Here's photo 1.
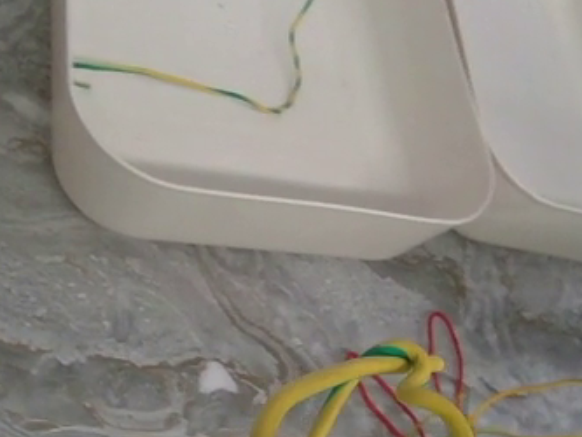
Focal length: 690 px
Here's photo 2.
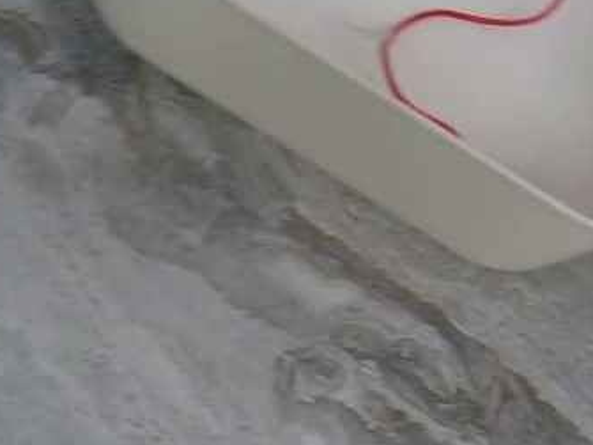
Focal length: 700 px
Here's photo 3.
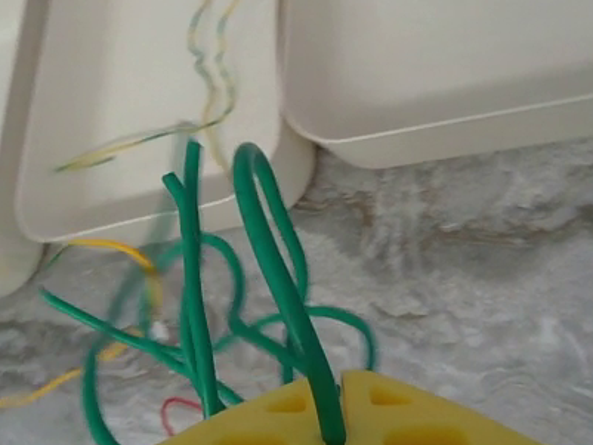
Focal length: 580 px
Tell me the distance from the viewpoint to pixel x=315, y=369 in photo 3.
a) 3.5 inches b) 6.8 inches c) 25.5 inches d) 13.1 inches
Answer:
a)
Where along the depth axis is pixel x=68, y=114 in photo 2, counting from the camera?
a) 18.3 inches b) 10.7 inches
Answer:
b)
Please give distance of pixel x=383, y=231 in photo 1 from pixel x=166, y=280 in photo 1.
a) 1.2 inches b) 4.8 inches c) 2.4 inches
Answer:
b)
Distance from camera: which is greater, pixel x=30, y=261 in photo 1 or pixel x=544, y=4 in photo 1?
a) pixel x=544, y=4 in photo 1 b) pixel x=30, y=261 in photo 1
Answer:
a)
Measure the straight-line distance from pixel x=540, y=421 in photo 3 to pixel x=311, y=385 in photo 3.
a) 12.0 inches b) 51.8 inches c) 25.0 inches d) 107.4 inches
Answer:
a)
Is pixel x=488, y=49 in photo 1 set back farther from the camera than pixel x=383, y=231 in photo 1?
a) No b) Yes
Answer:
b)
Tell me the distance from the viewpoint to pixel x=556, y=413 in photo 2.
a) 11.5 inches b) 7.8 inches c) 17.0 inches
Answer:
a)
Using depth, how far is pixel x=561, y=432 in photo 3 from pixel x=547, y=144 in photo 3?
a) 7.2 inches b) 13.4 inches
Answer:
a)
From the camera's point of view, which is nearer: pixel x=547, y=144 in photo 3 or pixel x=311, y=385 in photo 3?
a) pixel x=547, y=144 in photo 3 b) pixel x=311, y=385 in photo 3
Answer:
b)
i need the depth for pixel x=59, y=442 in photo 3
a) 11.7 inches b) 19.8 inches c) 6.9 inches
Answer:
b)
